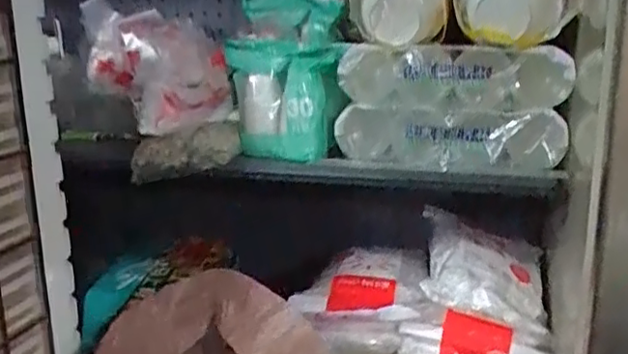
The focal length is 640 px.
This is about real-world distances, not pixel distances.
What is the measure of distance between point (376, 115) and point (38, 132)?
0.42 metres

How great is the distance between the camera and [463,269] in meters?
0.87

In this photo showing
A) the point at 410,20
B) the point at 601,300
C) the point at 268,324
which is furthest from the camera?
the point at 410,20

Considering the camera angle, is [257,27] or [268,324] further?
[257,27]

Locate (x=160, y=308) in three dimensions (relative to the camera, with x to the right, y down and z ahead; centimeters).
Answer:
(-16.2, 13.9, 68.2)

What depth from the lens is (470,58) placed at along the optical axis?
0.78 metres

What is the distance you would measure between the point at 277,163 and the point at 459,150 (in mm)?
236

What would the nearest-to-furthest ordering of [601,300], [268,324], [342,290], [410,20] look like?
[601,300] < [268,324] < [410,20] < [342,290]

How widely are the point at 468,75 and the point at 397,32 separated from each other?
10.2cm

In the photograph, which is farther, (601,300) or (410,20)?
(410,20)

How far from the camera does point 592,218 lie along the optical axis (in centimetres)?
59.4

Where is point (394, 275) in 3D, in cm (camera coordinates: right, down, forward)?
(11.5, 14.0, 91.8)

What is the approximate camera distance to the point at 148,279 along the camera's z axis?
1.03 m

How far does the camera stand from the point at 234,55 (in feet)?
2.73

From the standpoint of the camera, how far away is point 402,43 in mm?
808

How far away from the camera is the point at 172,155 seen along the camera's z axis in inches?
32.16

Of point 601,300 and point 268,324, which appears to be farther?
point 268,324

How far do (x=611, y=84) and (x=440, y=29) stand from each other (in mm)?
296

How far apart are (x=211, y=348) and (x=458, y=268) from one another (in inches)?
13.50

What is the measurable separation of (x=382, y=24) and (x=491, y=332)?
0.43 meters

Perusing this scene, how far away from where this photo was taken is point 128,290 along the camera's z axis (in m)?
1.01

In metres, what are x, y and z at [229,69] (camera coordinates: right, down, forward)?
(-0.112, -0.142, 0.850)

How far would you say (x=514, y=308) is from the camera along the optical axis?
0.82 metres
